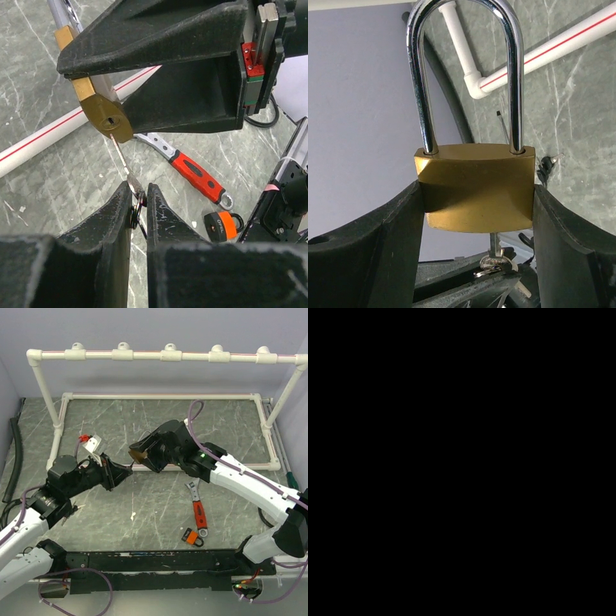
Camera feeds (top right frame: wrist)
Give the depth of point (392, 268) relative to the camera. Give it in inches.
3.6 in
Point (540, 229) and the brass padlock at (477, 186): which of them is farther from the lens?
the brass padlock at (477, 186)
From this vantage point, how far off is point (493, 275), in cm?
17.7 cm
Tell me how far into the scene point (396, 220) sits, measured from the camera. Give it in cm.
9.6 cm
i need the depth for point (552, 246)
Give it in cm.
8.9 cm
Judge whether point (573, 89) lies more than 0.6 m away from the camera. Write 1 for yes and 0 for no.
0
